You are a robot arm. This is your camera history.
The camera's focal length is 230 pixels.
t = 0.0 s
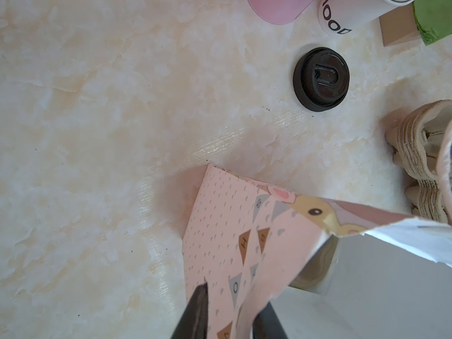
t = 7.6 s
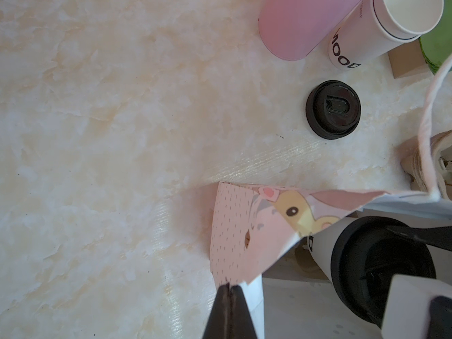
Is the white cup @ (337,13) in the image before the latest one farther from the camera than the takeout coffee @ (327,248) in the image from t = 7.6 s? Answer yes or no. Yes
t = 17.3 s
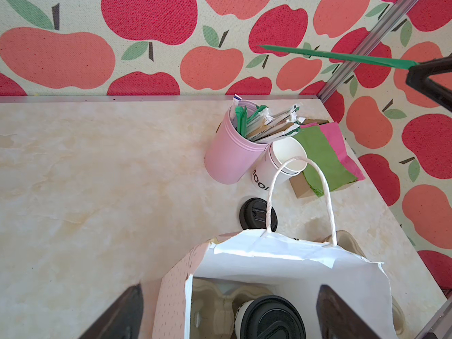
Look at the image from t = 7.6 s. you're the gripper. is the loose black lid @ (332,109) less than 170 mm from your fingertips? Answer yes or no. No
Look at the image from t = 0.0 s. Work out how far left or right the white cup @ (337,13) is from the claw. Right: 161 mm
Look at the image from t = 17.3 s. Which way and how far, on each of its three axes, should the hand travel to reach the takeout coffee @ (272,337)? Right: 57 mm / down: 224 mm / forward: 105 mm
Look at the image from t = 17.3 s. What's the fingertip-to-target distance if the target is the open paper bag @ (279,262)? ~211 mm
